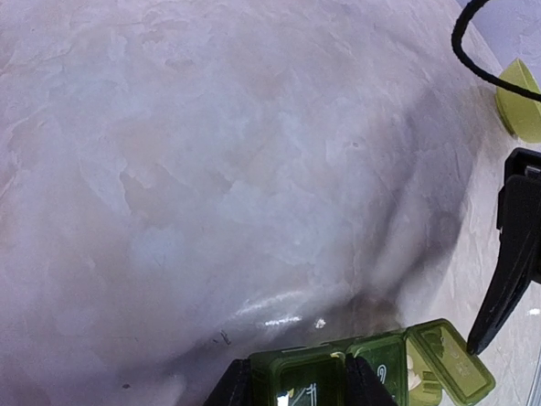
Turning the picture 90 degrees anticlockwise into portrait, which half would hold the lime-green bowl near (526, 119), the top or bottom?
top
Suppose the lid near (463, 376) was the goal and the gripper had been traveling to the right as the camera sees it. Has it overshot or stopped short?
stopped short
